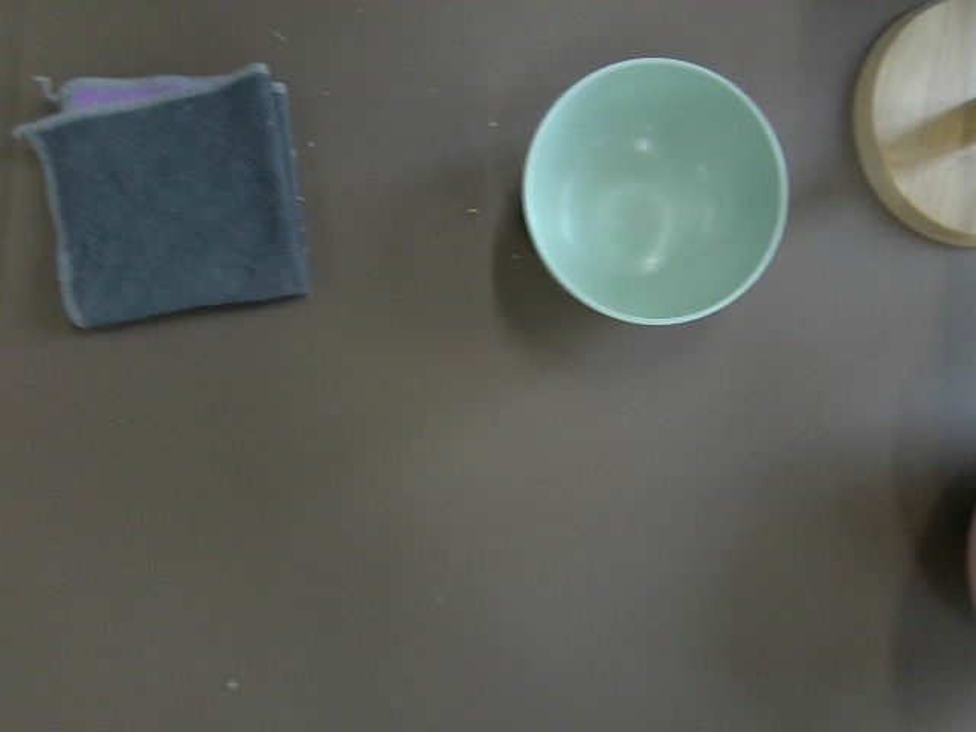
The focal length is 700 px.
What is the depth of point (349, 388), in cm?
39.0
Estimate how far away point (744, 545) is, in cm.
40.9
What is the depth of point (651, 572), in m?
0.403
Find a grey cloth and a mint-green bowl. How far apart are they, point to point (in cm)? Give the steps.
Grey cloth: pixel (174, 191), depth ≈ 37.5 cm
Mint-green bowl: pixel (610, 273), depth ≈ 39.8 cm
Offset in the image plane ≈ 23.9 cm
Depth offset = 39.8 - 37.5 = 2.3 cm
Distance = √(offset in the image plane² + depth offset²) = √(23.9² + 2.3²) = 24.0 cm
